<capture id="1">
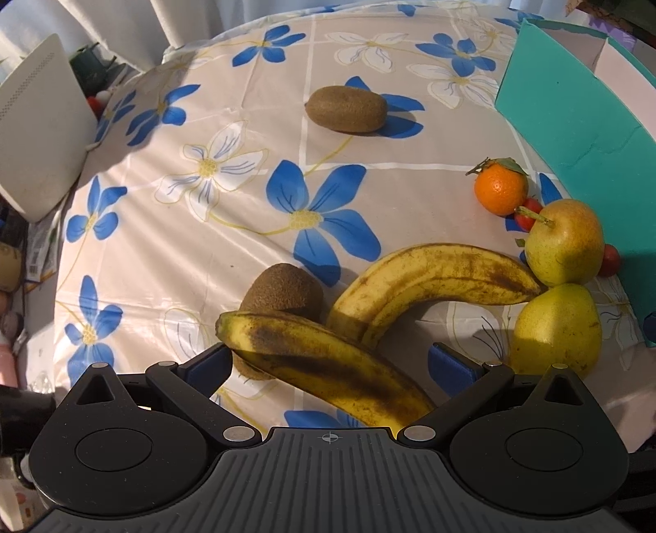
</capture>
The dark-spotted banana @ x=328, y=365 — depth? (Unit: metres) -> 0.134m
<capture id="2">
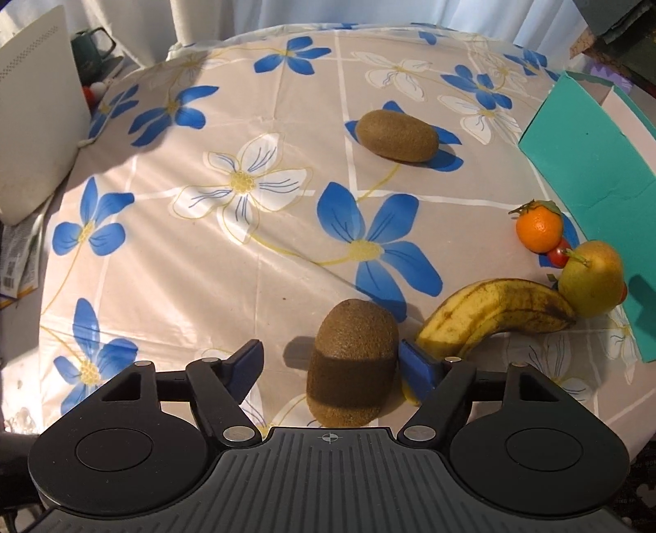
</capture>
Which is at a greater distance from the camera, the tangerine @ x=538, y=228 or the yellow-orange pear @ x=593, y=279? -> the tangerine
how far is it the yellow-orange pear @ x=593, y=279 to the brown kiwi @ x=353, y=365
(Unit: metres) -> 0.178m
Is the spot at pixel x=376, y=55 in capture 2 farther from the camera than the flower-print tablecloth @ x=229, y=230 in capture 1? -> yes
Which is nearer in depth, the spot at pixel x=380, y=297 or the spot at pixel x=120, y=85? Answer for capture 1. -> the spot at pixel x=380, y=297
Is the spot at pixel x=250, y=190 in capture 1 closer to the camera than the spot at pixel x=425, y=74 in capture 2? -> yes
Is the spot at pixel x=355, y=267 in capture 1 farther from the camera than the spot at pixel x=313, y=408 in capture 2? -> yes
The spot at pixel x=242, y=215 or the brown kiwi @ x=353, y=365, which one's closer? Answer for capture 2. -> the brown kiwi @ x=353, y=365
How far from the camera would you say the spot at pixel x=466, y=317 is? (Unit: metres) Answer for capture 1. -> 0.185m
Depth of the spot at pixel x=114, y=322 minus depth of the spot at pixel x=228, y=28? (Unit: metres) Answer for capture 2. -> -0.173m
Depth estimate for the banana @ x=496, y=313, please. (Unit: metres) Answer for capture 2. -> 0.161m
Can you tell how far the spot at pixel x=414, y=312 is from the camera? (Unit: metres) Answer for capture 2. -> 0.193m
